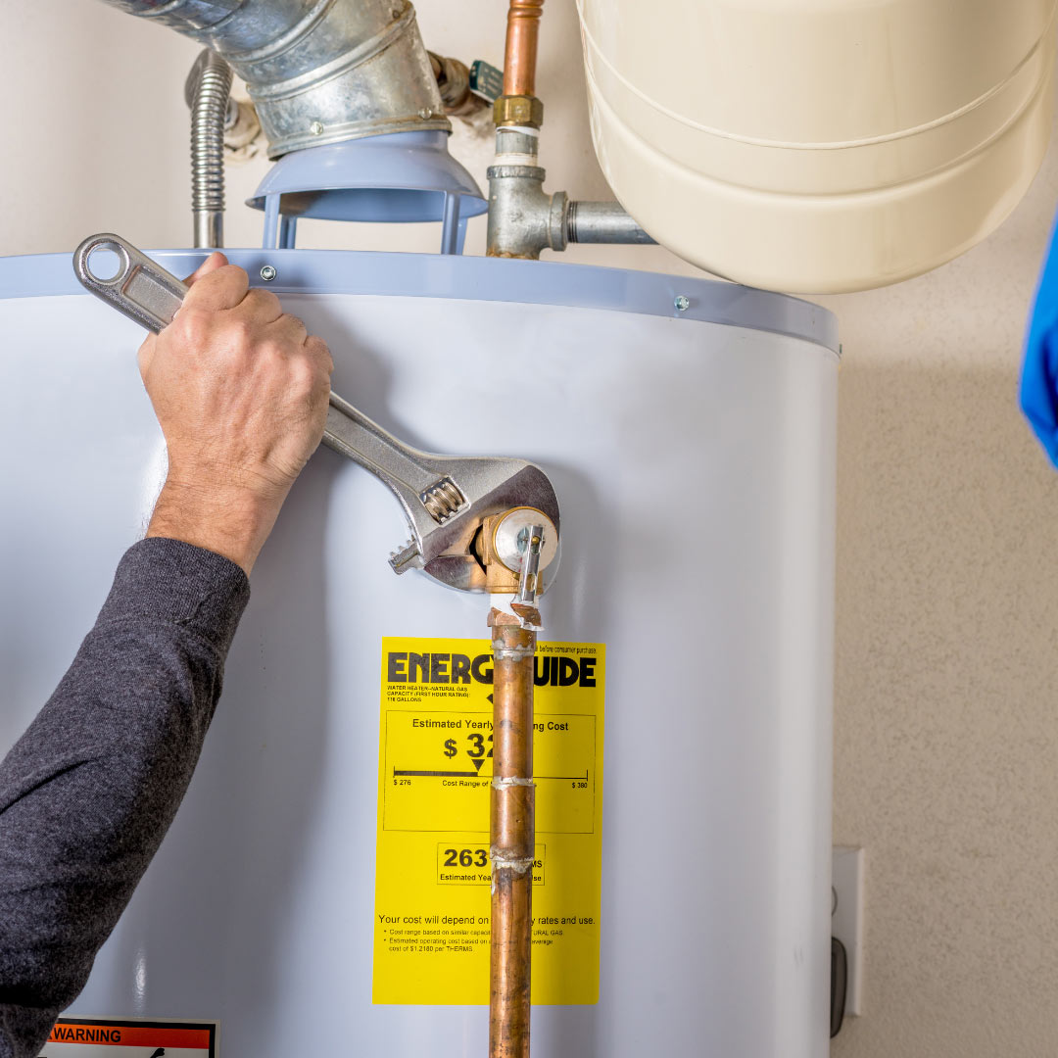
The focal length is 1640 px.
<question>Kindly provide the distance between the yellow energyguide label @ (458, 822) and the electrical outlet box @ (849, 920). I need it in m.</question>
<answer>0.521</answer>
<question>Tell me which of the electrical outlet box and the shirt cuff sits nearer to the lens.</question>
<answer>shirt cuff</answer>
<question>Compute the depth of the yellow energyguide label @ (458, 822) in camera coordinates. I need it in m.</question>
<answer>0.839</answer>
<question>Point (816, 662) and point (177, 743): which is further from the camera?</question>
<answer>point (816, 662)</answer>
<question>does the adjustable wrench sit closer to the lens than point (930, 6) does</question>
<answer>No.</answer>
<question>How far is the adjustable wrench @ (369, 446) from the shirt cuff @ (179, 589)? I need it in m.</question>
<answer>0.121</answer>
<question>Along the viewing direction, how far away is point (782, 859)? I need it in m.</question>
<answer>0.894</answer>
<question>What's the spatial distance between point (177, 743) and point (930, 6)? I need it in m.</question>
<answer>0.461</answer>
